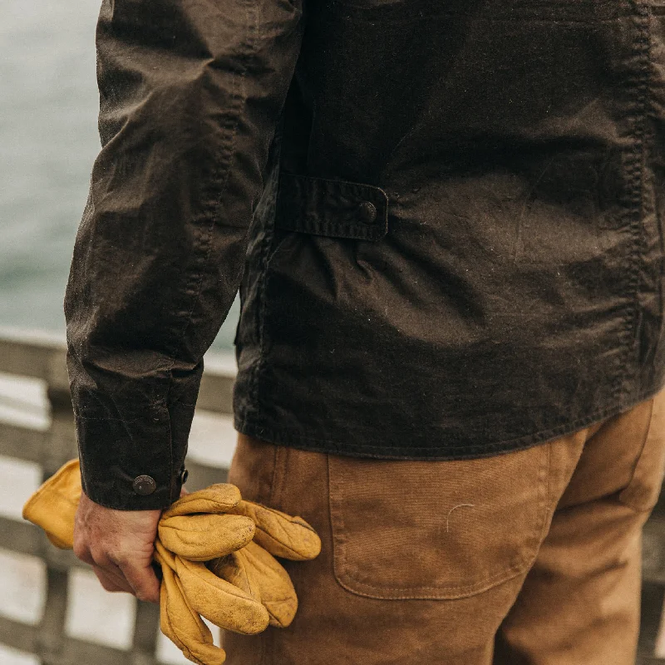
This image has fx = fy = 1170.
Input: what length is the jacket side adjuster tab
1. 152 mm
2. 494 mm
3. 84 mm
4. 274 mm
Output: 3.
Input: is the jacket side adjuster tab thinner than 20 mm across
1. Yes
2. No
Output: 2.
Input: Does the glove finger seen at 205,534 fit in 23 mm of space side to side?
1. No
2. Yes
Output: 1.
